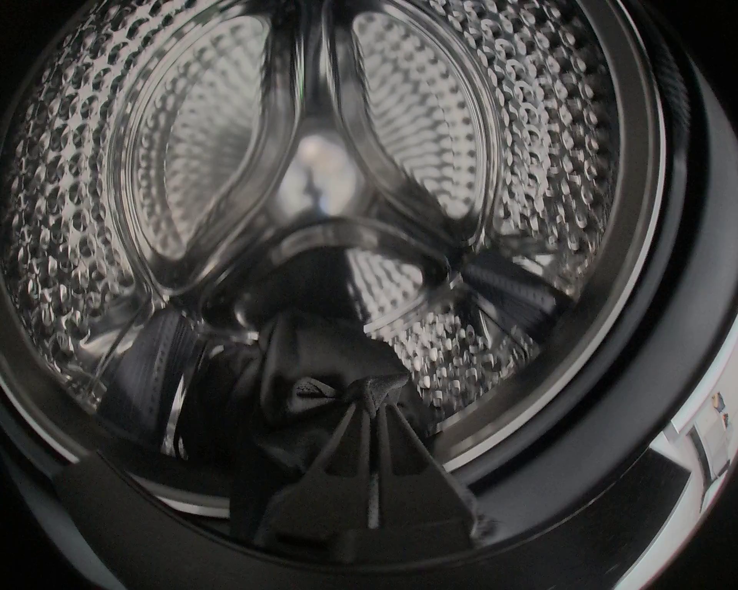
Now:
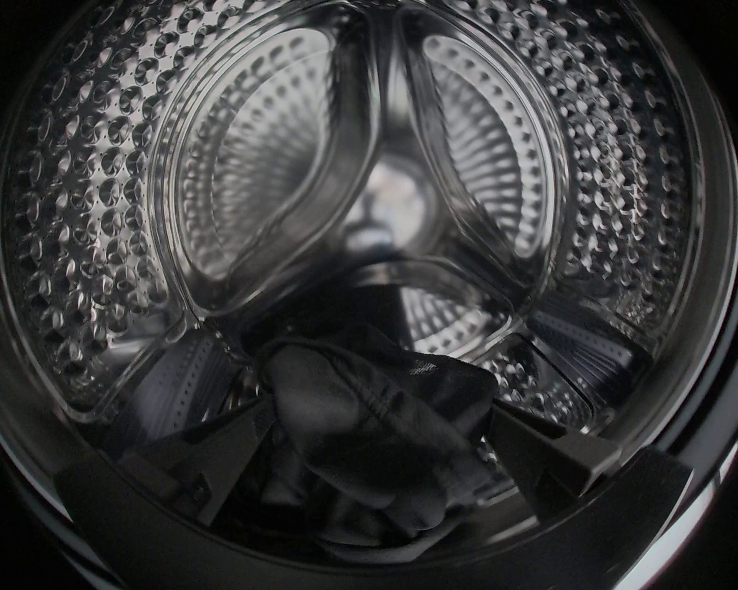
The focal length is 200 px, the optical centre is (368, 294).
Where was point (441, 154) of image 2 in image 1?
[364, 127]
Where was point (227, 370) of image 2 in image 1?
[194, 342]
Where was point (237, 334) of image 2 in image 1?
[199, 308]
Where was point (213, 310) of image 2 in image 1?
[176, 288]
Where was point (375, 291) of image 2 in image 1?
[321, 254]
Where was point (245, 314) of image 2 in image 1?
[204, 287]
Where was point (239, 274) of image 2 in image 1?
[195, 251]
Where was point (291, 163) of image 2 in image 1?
[237, 141]
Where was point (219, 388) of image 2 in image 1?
[189, 359]
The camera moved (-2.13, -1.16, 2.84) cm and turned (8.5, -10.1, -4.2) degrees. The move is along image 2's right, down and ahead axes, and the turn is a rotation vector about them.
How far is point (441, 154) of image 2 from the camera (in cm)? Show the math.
In image 1: (364, 127)
Lens distortion: too large to triangulate
Depth by eye: about 14.1 cm
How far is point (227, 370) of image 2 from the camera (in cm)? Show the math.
In image 1: (194, 342)
Lens distortion: too large to triangulate
Depth by eye: about 19.0 cm
